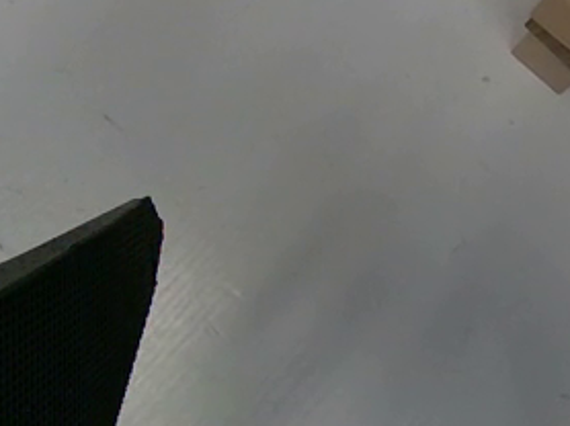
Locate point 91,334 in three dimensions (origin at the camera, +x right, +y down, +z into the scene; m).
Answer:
(-0.028, 0.018, 0.130)

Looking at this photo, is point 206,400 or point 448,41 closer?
point 206,400

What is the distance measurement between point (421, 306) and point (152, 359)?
0.110 m

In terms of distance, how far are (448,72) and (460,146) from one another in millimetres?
34

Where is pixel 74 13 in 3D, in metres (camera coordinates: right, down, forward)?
(-0.088, -0.086, 0.352)

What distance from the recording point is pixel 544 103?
35.2 centimetres

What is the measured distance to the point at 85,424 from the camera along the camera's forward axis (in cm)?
12.9

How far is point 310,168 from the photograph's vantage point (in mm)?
346

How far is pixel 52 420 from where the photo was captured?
0.119 m

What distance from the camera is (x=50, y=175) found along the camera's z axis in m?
0.343

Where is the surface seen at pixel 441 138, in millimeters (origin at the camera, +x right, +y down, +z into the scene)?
(69, -33, 349)

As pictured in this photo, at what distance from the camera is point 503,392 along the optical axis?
33.6cm

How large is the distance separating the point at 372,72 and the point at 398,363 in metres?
0.125

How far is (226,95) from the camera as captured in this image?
0.349 metres

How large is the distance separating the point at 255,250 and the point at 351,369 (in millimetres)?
63

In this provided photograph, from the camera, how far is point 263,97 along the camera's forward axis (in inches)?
13.75

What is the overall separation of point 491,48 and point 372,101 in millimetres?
62

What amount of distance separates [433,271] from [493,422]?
0.067 meters

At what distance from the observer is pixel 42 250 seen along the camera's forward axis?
127 millimetres
